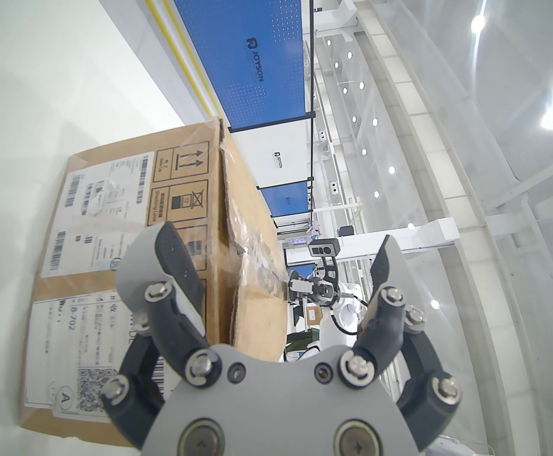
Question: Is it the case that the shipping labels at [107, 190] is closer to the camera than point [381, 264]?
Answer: no

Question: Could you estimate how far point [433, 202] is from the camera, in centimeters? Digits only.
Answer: 506.1

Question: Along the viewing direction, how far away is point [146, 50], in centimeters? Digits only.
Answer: 125.3

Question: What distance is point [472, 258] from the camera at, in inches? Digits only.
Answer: 162.8

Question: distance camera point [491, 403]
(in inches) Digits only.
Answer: 151.3

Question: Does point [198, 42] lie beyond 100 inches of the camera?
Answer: no

